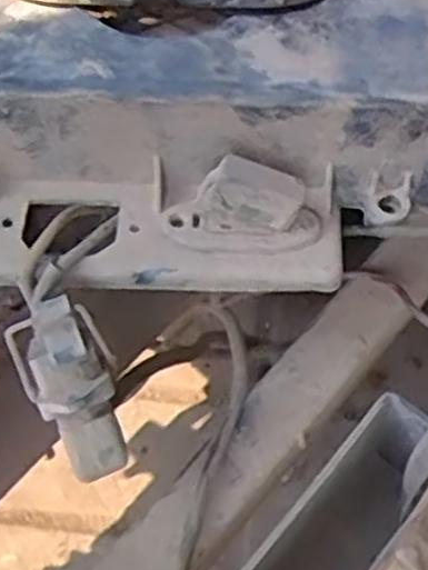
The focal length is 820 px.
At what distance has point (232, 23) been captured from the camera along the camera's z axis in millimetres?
249

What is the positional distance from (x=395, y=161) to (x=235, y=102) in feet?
0.18

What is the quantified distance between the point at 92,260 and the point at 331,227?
0.07m

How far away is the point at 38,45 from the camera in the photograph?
24.8 centimetres

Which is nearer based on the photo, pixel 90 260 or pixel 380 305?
pixel 90 260

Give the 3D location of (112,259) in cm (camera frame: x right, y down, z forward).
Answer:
(-3.1, -0.8, 25.8)

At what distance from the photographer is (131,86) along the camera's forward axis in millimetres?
239

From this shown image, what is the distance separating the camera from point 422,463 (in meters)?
0.29

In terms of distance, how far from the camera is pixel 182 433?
608 mm

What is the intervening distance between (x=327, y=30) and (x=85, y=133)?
81 mm

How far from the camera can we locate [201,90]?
23.7 centimetres

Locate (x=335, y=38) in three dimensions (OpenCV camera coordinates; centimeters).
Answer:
(3.7, -7.6, 24.7)

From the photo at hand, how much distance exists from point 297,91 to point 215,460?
13.1cm

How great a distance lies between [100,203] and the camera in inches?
10.66

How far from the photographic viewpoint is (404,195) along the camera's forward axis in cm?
26.4

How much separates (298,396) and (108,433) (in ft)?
0.26

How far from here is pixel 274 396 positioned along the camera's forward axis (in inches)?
12.11

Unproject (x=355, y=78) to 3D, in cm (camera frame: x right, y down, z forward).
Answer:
(4.2, -6.2, 23.8)

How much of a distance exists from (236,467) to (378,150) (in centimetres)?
12.3
